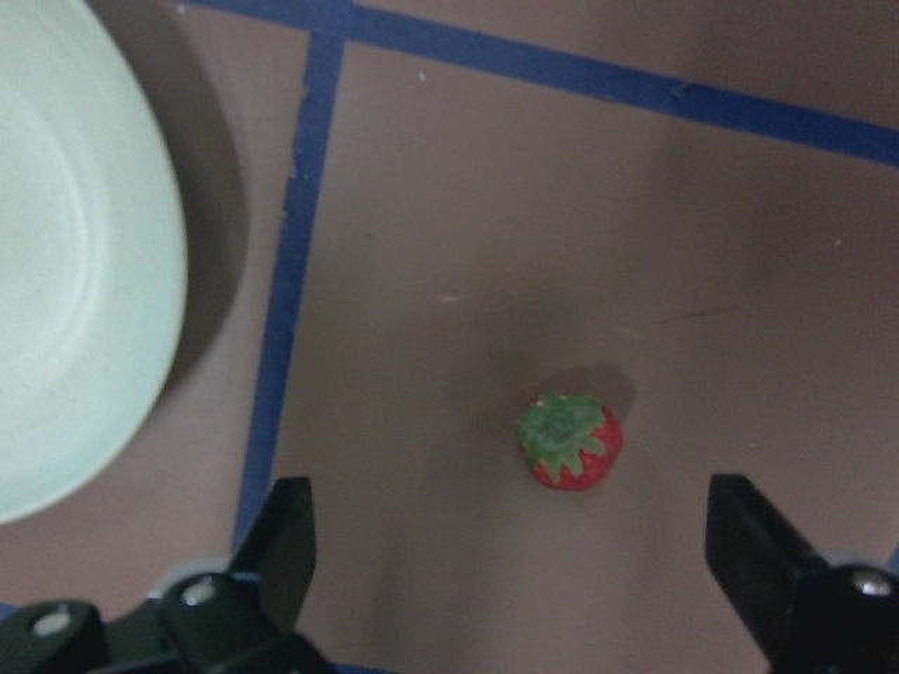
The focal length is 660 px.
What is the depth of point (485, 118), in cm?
17.6
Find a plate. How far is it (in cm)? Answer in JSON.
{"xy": [92, 223], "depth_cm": 17.8}
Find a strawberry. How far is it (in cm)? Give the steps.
Position in the image: (569, 434)
Opposite edges: (523, 415), (611, 465)
Span in the image = √((611 - 523)² + (465 - 415)²) = 101 px
True span ≈ 3.2 cm
Distance from the camera = focal length · true span / span in the image = 660 · 3.2 / 101 = 20.9 cm
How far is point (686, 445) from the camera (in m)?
0.211
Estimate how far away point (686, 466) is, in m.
0.214
